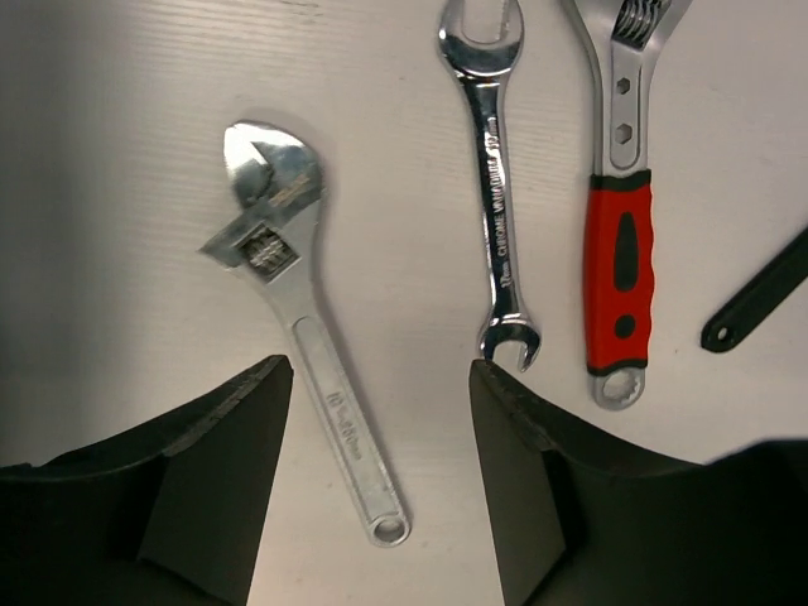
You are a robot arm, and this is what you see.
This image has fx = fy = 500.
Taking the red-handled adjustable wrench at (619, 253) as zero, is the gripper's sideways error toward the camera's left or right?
Left.
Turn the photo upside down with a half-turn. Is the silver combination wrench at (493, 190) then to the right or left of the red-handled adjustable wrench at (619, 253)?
Right.
